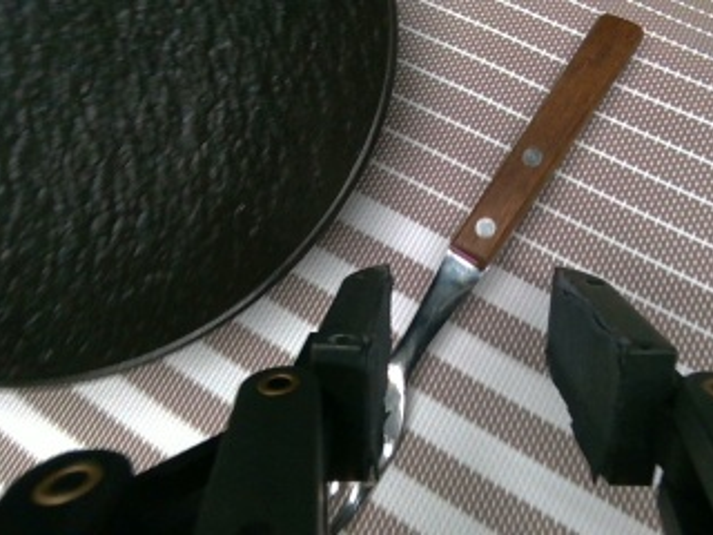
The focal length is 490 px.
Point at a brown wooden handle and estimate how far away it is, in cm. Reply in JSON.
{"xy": [611, 41], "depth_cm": 16.5}
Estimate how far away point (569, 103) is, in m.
0.16
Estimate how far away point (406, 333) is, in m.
0.15
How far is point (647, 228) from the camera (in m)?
0.16
